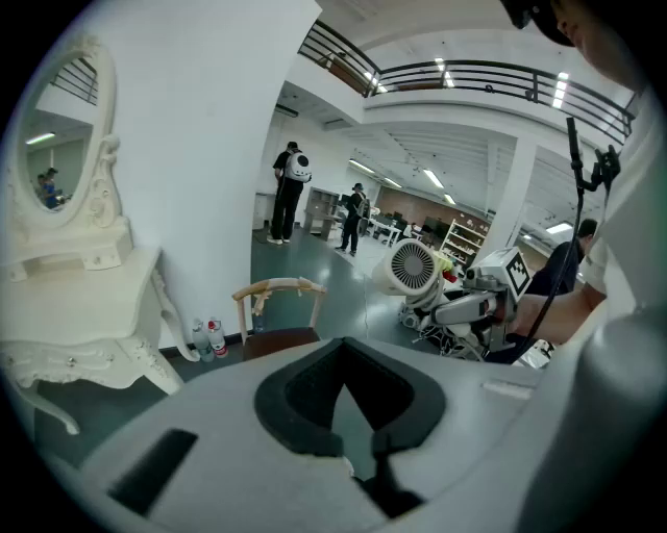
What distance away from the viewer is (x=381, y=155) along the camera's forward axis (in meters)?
3.41

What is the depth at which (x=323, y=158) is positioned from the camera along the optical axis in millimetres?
3358

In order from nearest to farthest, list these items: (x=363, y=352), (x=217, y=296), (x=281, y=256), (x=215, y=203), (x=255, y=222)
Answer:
(x=363, y=352), (x=215, y=203), (x=217, y=296), (x=281, y=256), (x=255, y=222)

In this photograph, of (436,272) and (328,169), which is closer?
(436,272)

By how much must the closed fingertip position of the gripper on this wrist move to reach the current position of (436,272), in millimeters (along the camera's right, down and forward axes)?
(126, -44, 80)

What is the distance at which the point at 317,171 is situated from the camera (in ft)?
11.26

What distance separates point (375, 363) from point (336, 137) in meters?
4.51

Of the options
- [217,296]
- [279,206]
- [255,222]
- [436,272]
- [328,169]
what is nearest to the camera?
[436,272]

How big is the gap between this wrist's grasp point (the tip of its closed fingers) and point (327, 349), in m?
0.02

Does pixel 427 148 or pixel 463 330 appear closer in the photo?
pixel 463 330

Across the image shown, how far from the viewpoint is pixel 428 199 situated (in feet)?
15.28

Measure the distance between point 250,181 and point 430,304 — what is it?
2.601 ft

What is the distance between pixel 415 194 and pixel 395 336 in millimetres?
4993

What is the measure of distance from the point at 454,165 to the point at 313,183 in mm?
3282

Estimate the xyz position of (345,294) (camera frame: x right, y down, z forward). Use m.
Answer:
(0.125, 0.377, 2.033)

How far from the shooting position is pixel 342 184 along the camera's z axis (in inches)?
158.69

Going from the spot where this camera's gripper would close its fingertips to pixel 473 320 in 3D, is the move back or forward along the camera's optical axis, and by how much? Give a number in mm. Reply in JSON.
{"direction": "forward", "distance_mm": 72}

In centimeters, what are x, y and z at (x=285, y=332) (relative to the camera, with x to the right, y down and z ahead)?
(-26.1, 34.6, 75.1)

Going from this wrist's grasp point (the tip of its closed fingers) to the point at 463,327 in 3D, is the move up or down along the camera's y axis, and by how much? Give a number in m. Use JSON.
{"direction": "down", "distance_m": 0.043}

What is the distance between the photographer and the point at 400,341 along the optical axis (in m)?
1.52

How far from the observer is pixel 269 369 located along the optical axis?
0.219ft

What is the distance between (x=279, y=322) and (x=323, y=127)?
4.03 meters

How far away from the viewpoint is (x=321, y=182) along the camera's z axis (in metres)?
3.64

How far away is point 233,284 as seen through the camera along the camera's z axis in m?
0.79

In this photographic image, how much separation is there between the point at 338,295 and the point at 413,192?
4.84 metres

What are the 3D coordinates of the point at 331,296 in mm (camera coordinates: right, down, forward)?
(-49, 385, 1936)
